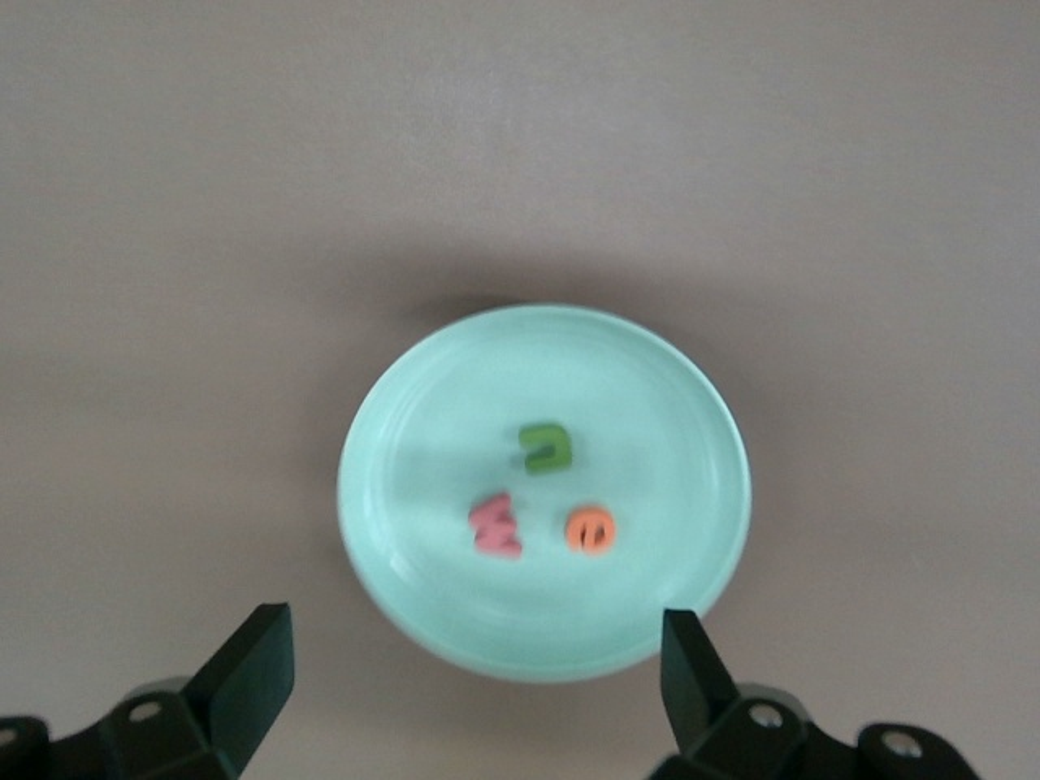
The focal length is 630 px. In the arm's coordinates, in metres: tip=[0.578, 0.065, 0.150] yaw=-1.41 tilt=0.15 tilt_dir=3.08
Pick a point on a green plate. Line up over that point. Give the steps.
Green plate: pixel (693, 426)
Spot straight below the gripper: (509, 431)
Gap right in the image ≈ 0.090 m
Gap up in the image ≈ 0.004 m
Image right, in the arm's axes = (cos(yaw), sin(yaw)) = (cos(-1.41), sin(-1.41)) = (0.160, -0.987)
Image up, in the arm's axes = (-sin(yaw), cos(yaw)) = (0.987, 0.160)
Move = gap right × image right + gap up × image up = 0.090 × (0.160, -0.987) + 0.004 × (0.987, 0.160) = (0.018, -0.088) m
Goal = tip + move = (0.578, 0.065) + (0.018, -0.088) = (0.596, -0.023) m
Distance to move = √(0.018² + (-0.088)²) = 0.090 m
Already lined up (within 0.02 m)? 0.090 ≥ 0.02, so no
